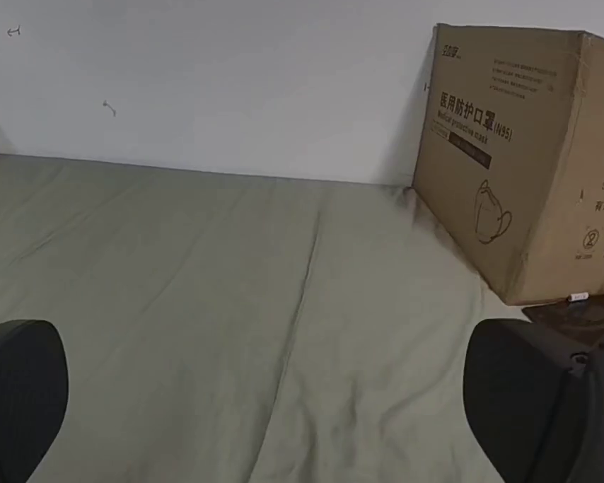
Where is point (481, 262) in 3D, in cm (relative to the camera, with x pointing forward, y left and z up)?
(79.5, -37.2, -5.8)

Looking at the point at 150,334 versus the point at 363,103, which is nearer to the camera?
the point at 150,334

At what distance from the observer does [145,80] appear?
3.215 ft

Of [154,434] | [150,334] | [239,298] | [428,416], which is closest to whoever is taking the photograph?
[154,434]

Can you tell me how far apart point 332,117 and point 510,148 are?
53.7 centimetres

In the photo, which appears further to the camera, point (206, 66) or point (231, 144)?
point (231, 144)

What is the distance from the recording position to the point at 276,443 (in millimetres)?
417

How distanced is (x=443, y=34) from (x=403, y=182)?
460 millimetres

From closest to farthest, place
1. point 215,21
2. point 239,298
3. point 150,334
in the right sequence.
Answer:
point 150,334, point 239,298, point 215,21

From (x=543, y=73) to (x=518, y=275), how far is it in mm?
356

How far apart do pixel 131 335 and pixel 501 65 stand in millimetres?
822

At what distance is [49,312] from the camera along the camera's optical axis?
1.697 ft

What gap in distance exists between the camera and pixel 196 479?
36.4cm

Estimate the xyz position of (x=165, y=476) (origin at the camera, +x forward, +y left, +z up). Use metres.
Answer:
(0.359, 0.127, -0.247)

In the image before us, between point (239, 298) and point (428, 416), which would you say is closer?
point (428, 416)

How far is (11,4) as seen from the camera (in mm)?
809

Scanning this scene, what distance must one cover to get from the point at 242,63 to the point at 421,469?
3.216 feet

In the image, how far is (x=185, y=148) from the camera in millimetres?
1088

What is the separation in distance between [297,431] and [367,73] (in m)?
0.923

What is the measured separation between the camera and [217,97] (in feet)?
3.369

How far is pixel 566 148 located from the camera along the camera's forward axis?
21.79 inches

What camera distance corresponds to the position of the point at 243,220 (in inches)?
34.20

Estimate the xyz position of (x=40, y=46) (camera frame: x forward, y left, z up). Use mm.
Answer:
(887, 754, 527)
